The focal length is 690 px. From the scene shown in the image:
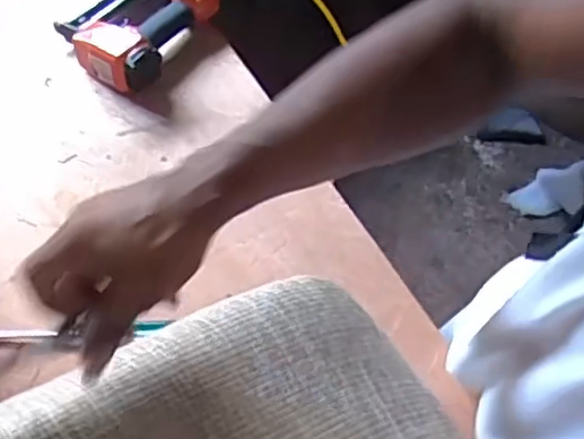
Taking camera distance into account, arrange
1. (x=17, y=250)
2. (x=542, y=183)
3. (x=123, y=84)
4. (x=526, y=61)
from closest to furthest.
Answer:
(x=526, y=61) → (x=17, y=250) → (x=123, y=84) → (x=542, y=183)

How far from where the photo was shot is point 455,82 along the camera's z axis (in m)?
0.40

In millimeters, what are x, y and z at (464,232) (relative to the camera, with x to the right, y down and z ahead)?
(374, 24, 1519)

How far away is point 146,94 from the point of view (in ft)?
2.72

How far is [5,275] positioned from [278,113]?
0.45m

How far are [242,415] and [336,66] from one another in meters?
0.24

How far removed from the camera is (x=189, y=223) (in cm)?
40.3

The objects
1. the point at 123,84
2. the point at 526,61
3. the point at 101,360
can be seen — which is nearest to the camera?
the point at 526,61

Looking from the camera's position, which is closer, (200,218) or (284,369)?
(200,218)

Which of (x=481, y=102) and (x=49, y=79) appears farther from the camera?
(x=49, y=79)

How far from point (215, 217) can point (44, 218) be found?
405 millimetres

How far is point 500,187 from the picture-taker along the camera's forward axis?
156.2 centimetres

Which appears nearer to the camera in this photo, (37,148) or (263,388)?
(263,388)

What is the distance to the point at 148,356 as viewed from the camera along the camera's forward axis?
1.599 feet

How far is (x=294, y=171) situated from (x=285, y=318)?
14.8 centimetres

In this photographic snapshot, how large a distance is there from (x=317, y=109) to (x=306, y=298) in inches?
7.68

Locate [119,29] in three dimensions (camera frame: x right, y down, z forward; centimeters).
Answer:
(-21.0, -23.0, 81.2)

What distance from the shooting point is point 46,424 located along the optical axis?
1.456 ft

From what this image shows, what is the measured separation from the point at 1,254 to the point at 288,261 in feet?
1.01

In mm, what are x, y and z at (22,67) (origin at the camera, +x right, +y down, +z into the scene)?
(-344, -194, 854)

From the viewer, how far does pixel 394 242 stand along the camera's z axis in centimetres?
155.7

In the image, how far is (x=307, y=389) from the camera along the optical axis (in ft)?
1.67

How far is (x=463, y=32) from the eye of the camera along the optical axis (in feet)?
1.28
